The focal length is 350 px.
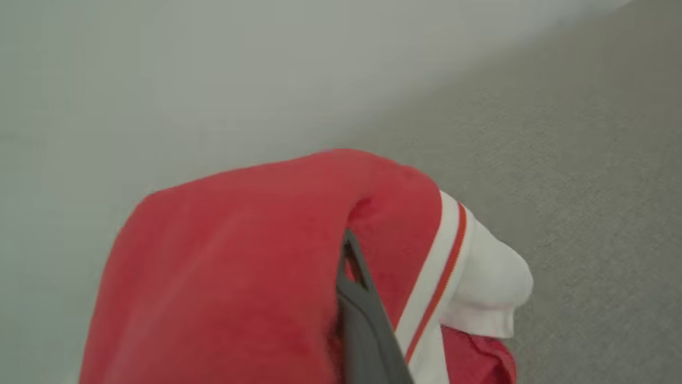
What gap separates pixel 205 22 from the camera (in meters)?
0.343

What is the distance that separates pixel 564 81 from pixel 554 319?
281 mm

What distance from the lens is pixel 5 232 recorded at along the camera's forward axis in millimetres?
339

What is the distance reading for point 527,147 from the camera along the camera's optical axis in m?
0.293

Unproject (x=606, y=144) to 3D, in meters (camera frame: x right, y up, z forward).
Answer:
(0.213, 0.039, 0.278)

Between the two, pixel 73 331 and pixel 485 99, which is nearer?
pixel 485 99

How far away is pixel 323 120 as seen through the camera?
47.8 centimetres

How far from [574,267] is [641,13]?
17.73 inches

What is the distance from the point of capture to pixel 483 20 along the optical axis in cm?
52.5

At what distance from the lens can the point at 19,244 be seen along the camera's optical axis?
0.353 meters

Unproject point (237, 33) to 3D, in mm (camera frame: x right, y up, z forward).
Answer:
(-110, 166, 365)

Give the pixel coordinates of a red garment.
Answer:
[235,272]

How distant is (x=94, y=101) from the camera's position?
0.327 metres

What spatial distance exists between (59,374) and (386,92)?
64.6cm

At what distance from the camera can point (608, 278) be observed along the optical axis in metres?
0.195

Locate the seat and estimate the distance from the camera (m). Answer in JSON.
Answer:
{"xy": [620, 181], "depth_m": 0.246}

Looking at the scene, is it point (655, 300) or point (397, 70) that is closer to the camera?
point (655, 300)

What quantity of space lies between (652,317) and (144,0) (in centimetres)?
44.0

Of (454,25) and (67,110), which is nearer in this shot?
(67,110)
